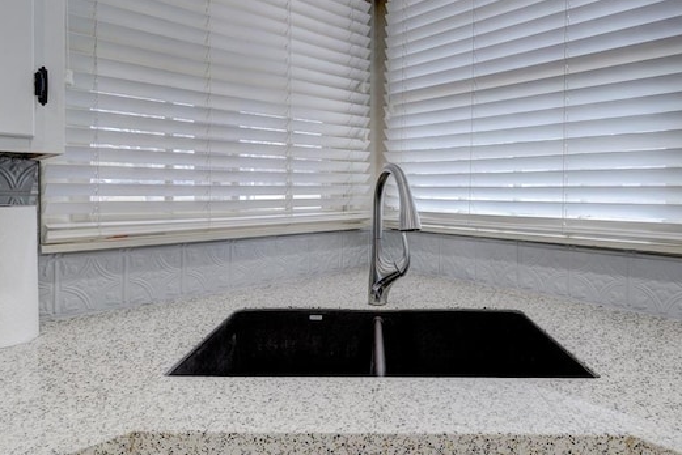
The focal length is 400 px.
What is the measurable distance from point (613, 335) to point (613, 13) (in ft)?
2.83

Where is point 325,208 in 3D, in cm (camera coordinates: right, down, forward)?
(-6, -8, 162)

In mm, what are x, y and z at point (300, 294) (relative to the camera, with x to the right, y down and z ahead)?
(-124, 211, 1299)

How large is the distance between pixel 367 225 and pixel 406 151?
1.18ft

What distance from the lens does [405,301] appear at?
1228 mm

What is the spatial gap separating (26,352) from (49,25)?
2.13 feet

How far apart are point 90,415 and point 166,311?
1.74 ft

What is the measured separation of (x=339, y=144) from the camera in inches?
64.7

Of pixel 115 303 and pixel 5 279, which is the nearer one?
pixel 5 279

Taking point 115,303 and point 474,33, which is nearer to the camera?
point 115,303

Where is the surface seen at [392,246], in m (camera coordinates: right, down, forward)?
(0.23, 0.08, 1.75)

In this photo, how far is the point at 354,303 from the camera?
1210mm

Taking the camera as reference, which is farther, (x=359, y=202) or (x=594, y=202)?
(x=359, y=202)

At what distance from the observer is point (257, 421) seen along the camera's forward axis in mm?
596

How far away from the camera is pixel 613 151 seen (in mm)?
1062

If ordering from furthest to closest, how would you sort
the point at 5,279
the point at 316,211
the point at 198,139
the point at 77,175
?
the point at 316,211
the point at 198,139
the point at 77,175
the point at 5,279

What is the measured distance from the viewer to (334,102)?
1.61 meters

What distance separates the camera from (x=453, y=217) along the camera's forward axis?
1488 mm

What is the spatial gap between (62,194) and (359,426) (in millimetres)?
923

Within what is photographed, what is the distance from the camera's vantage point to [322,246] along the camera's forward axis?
1609 mm

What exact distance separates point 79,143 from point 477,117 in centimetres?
121

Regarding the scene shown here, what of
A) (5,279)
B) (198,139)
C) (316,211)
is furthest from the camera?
(316,211)

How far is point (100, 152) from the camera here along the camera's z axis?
3.57 feet
